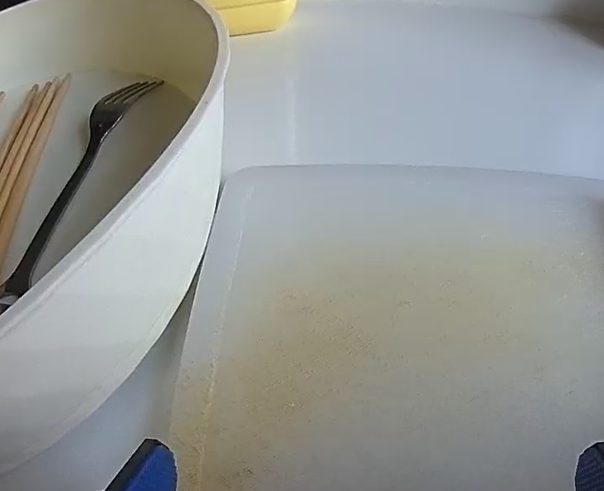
- how far between the surface at <398, 438> and the surface at <343, 135>
1. 96mm
2. 165mm
- 2. 165mm
- How much distance lies between the surface at <85, 259> and the surface at <513, 6>, point to point?
1. 907mm
2. 418mm
3. 615mm
4. 1336mm
- 2. 418mm
- What is the true 3D distance from the surface at <518, 405> to the surface at <49, 108>?
1. 191mm
2. 283mm
- 2. 283mm
- What depth does the camera see the surface at <518, 405> at?
1. 72mm
2. 103mm
3. 50mm
4. 148mm
- 4. 148mm
